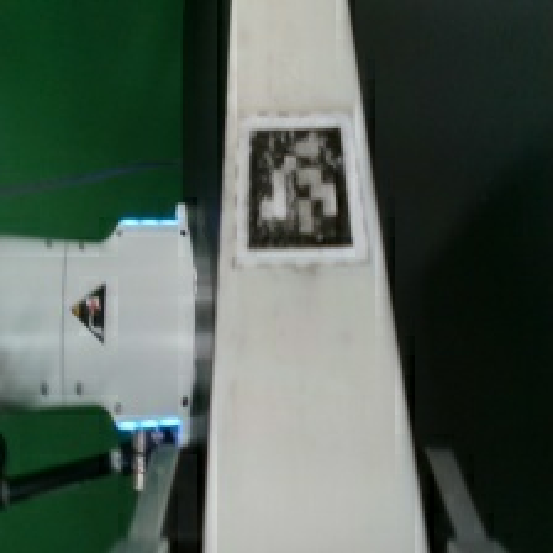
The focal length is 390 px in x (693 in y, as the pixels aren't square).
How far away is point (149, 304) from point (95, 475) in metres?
0.248

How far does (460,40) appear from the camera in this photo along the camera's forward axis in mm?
141

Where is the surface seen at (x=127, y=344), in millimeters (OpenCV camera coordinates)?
(-178, 48, 455)

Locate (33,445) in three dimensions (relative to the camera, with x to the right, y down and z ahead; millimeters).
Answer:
(-462, 183, 731)

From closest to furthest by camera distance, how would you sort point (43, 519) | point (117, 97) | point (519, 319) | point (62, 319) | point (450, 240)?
1. point (519, 319)
2. point (450, 240)
3. point (62, 319)
4. point (43, 519)
5. point (117, 97)

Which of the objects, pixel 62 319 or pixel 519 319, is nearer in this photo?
pixel 519 319

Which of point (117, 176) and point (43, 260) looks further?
point (117, 176)

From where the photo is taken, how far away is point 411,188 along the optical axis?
6.38 inches

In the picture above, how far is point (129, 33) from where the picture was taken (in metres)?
0.802

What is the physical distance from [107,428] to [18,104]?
1.283 feet

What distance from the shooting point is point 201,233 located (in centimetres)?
52.0

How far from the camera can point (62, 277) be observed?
44.1cm

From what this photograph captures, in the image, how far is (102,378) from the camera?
1.486ft

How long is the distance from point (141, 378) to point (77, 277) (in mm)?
97

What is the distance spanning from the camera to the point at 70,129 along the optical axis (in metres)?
0.781

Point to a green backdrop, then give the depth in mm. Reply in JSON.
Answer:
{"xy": [99, 99], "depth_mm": 793}

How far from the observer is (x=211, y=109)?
0.505 metres

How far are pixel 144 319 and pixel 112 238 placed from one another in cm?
7.6

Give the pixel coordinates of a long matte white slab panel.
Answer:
[302, 371]
